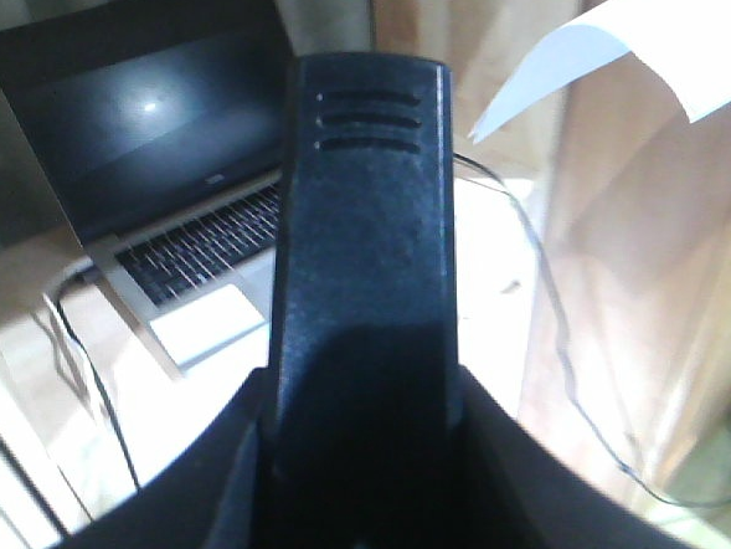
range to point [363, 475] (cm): 8.1
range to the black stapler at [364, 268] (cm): 9.8
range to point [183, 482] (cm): 7.5
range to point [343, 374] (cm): 8.6
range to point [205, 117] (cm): 68.1
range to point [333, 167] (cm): 10.4
